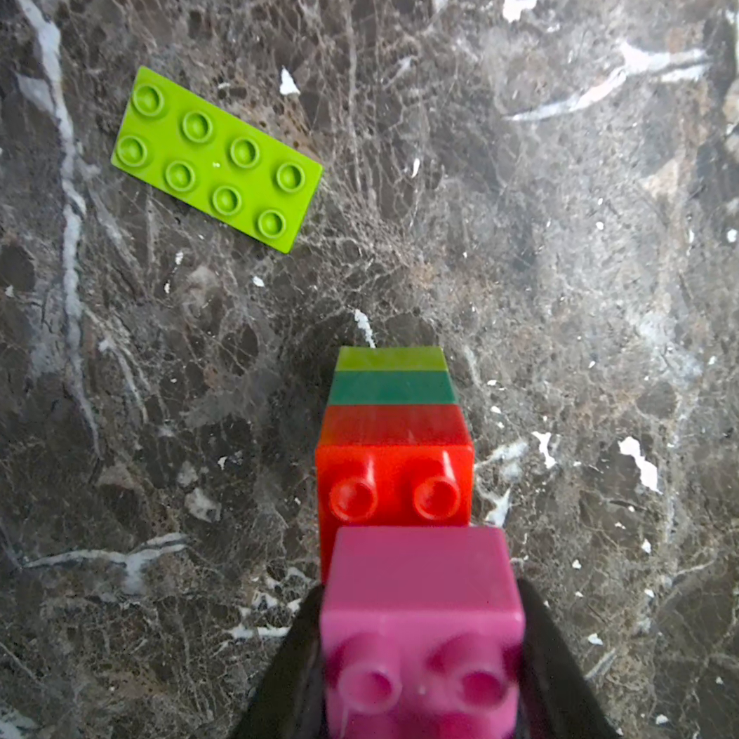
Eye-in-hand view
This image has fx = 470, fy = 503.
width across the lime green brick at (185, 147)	31 mm.
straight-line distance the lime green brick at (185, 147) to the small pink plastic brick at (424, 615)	151 mm.
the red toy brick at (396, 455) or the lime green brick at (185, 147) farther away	The lime green brick.
